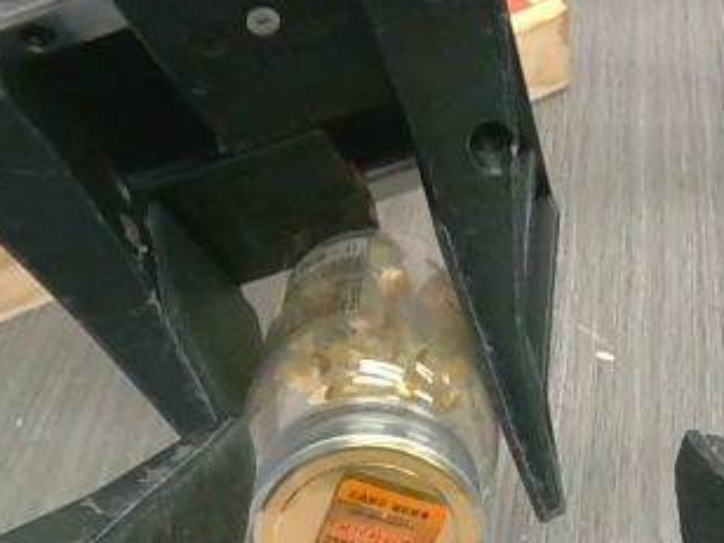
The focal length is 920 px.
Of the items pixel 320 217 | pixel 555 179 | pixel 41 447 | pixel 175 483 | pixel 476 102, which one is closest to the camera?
pixel 175 483

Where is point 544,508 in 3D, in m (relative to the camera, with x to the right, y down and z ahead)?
(0.037, 0.049, 0.183)

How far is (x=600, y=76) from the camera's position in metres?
0.551

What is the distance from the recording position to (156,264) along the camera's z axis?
18.3 cm

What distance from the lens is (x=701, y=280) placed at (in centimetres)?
43.9

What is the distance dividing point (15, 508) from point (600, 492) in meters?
0.260

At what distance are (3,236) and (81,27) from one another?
0.125 feet

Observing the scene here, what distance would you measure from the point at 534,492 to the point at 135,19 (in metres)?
0.114

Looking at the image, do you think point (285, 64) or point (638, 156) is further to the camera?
point (638, 156)

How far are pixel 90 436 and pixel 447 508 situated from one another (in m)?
0.333

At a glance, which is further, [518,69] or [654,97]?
[654,97]

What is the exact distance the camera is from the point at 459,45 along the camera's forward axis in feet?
0.498

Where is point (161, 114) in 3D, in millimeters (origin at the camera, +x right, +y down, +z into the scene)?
(-39, -30, 188)

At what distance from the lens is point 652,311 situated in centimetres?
43.3

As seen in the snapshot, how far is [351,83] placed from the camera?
0.180 m

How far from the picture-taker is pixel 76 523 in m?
0.101

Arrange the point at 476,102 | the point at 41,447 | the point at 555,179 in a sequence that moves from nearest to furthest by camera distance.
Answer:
the point at 476,102 < the point at 41,447 < the point at 555,179

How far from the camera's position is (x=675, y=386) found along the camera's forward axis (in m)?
0.403

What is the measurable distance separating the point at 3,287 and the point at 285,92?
1.161 ft

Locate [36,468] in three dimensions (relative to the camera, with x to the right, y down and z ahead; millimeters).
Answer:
(-149, 92, 438)

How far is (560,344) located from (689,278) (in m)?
0.075

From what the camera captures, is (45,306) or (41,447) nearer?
(41,447)

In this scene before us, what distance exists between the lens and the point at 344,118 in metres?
0.197
